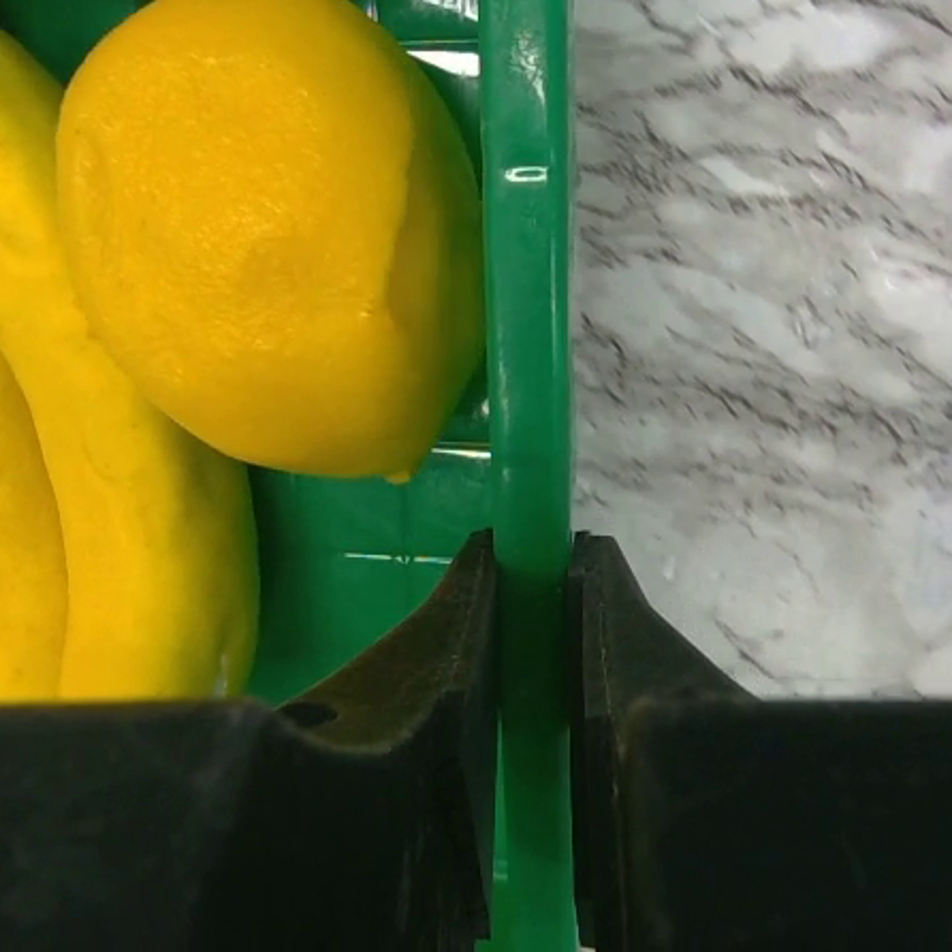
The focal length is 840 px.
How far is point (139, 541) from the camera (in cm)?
16.2
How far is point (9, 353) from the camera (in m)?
0.153
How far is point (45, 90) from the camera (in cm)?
14.8
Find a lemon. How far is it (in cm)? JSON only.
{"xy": [270, 203], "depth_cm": 11.5}
